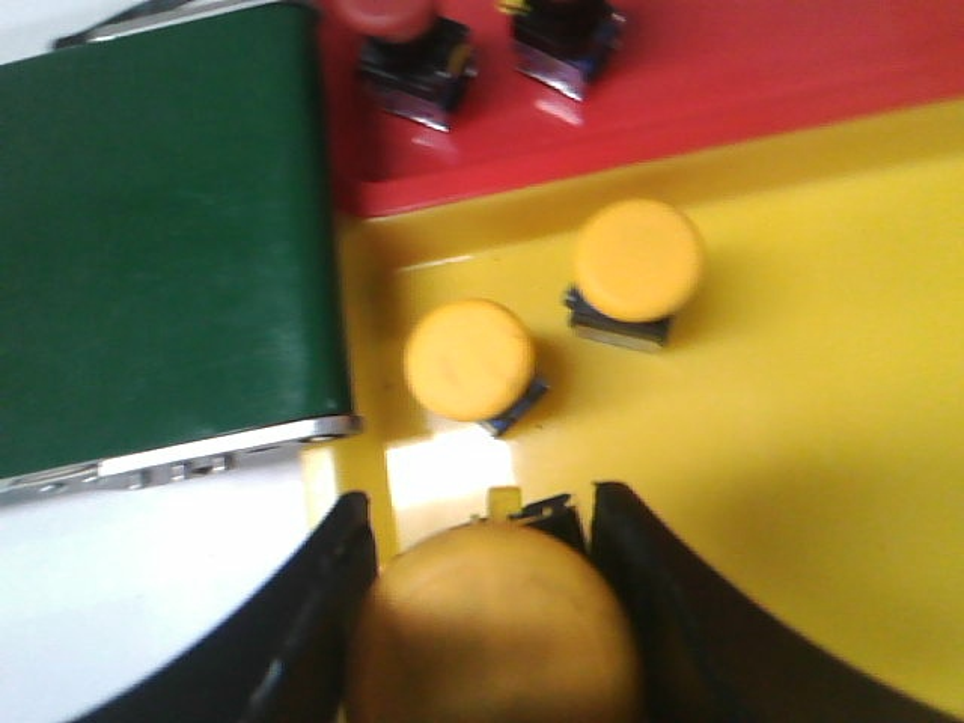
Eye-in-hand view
For grasp planning: is the width of the yellow button @ (637, 249) more than 0.6 in? (yes/no)
Answer:
yes
Where is the yellow tray @ (788, 436) relative to the yellow button @ (637, 249) in the image, left or right?
Answer:
right
Ignoring left and right, is the yellow button @ (637, 249) up or down from the yellow tray @ (788, 436) in the picture?
Answer:
up
